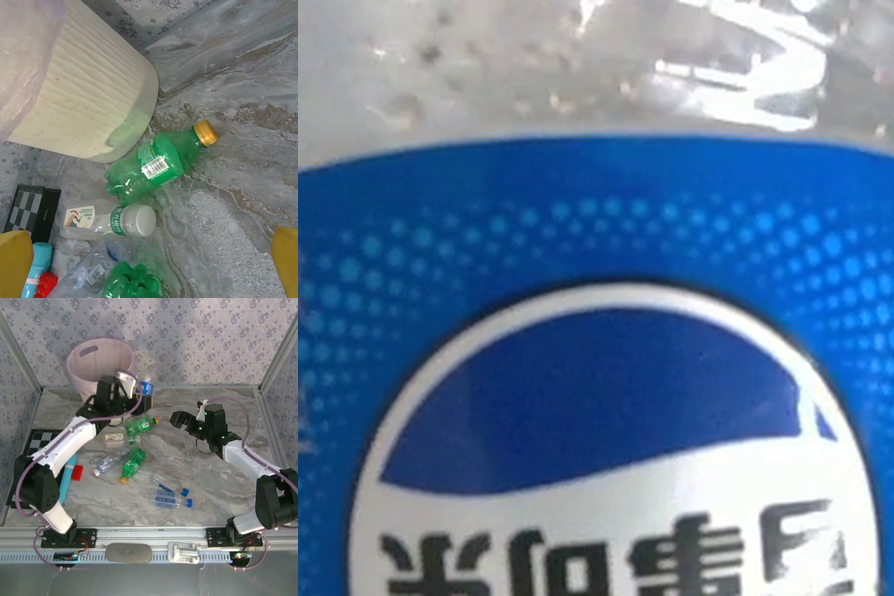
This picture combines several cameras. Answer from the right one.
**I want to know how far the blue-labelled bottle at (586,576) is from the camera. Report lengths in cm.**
4.9

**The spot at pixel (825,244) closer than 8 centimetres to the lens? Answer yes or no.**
Yes.

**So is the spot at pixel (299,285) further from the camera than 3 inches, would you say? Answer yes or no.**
No.

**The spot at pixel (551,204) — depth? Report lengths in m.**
0.052

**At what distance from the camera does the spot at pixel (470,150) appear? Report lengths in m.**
0.052

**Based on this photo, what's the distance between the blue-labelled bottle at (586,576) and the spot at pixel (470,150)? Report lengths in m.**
0.024

